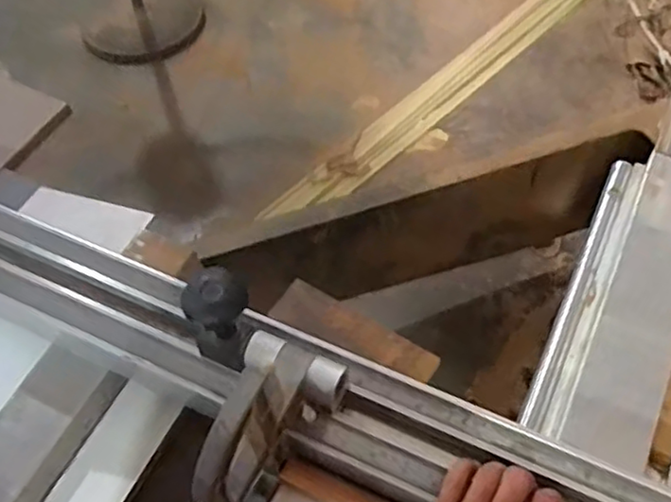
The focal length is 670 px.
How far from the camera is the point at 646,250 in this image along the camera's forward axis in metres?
0.680

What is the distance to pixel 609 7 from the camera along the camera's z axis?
2.142 m

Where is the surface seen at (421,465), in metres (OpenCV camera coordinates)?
(0.066, 0.164, 0.498)

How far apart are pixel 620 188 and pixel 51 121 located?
2.278 ft

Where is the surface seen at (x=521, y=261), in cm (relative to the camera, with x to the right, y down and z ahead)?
(44.9, 2.8, 161.4)

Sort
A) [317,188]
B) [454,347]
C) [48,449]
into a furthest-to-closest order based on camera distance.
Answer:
[317,188] → [454,347] → [48,449]

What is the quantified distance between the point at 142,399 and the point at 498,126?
4.916 ft

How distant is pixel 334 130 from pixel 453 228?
902 mm

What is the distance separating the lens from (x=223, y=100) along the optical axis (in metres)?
1.983

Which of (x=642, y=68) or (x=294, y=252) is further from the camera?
(x=642, y=68)

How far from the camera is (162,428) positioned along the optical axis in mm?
615

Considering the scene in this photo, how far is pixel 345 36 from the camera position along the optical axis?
6.913 ft

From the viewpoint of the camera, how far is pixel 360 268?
133.9 centimetres

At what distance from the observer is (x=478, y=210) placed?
136.9 centimetres

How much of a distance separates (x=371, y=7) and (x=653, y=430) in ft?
6.124

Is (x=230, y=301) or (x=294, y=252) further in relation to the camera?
(x=294, y=252)

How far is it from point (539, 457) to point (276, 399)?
201 millimetres

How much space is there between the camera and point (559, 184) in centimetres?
138.7

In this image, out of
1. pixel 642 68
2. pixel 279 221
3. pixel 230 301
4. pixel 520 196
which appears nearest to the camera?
pixel 230 301

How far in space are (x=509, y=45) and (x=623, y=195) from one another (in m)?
1.447

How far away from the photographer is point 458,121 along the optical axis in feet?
6.279

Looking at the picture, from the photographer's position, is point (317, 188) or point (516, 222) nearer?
point (516, 222)

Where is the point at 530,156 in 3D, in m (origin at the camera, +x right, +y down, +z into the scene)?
(0.378, -0.180, 1.314)
